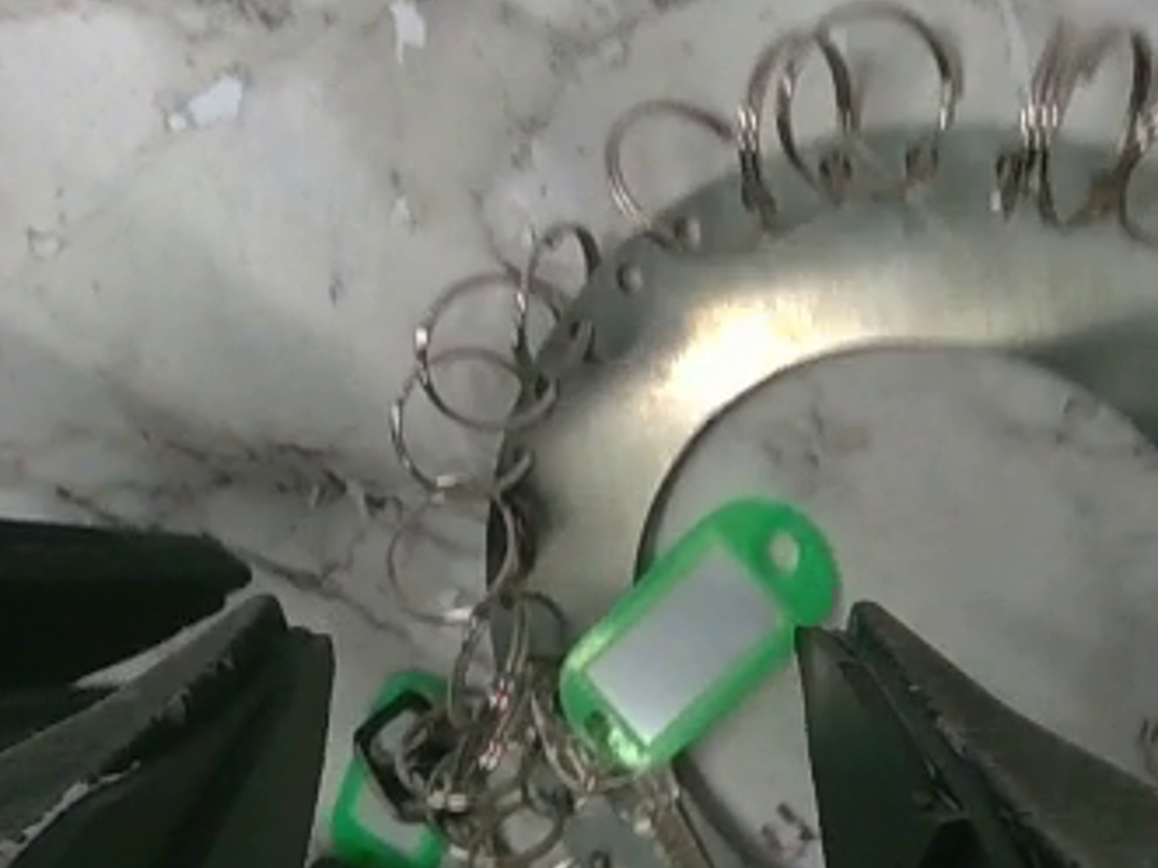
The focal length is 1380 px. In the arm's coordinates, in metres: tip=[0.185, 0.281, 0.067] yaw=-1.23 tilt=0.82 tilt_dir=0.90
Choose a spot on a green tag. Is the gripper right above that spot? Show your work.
Green tag: at (697, 631)
Where the gripper would land: (766, 530)
Gap right in the picture ≈ -0.011 m
Gap up in the picture ≈ -0.016 m
Picture right, in the arm's axes = (cos(yaw), sin(yaw)) = (cos(-1.23), sin(-1.23)) = (0.334, -0.942)
Picture up, in the arm's axes = (-sin(yaw), cos(yaw)) = (0.942, 0.334)
Move = gap right * picture right + gap up * picture up = -0.011 * (0.334, -0.942) + (-0.016) * (0.942, 0.334) = (-0.019, 0.005) m
Target = tip + move = (0.185, 0.281) + (-0.019, 0.005) = (0.166, 0.286) m
Distance to move = sqrt((-0.019)^2 + 0.005^2) = 0.01965 m
Lined up (within 0.02 m)? 0.01965 < 0.02, so yes
